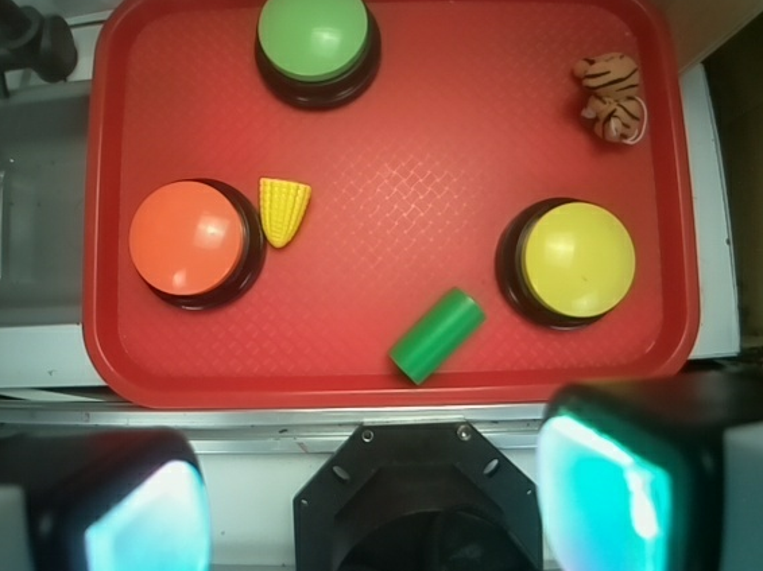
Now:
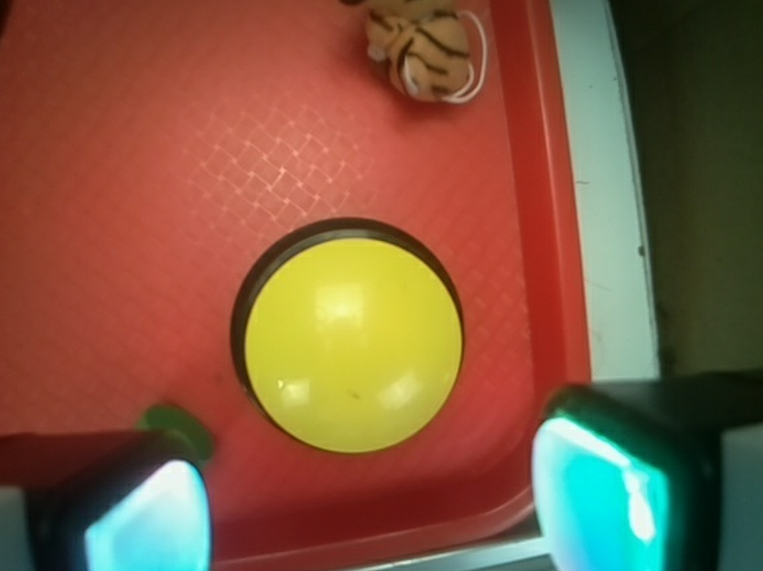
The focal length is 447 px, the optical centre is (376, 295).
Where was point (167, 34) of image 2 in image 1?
[472, 93]
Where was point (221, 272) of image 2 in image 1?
[491, 222]
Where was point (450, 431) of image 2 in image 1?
[611, 333]
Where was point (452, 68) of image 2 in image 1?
[632, 125]
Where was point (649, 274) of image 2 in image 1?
[732, 256]
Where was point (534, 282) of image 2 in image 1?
[666, 248]
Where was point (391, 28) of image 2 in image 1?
[605, 103]
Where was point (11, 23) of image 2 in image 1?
[385, 73]
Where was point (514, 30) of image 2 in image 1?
[660, 109]
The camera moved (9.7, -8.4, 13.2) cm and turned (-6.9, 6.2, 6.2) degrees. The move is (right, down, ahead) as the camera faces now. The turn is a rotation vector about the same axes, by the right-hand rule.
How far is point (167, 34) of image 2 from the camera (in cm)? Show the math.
Same point in image 1: (472, 93)
Lens distortion: too large to triangulate
Depth ~ 16.2 cm
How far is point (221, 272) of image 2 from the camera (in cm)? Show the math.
Same point in image 1: (491, 222)
Lens distortion: small
Without the rotation = (491, 222) rotated by (6.9, -6.2, -6.2) degrees = (432, 158)
Parallax in x = 432 - 221 = 211 px
Pixels from centre = 432 - 376 = 56 px
Depth = (focal length * move right - pixels from centre * move ahead) / parallax = (447 * 9.7 - 56 * 13.2) / 211 = (4335.9 - 739.2) / 211 = 3596.7 / 211 = 17.0 cm
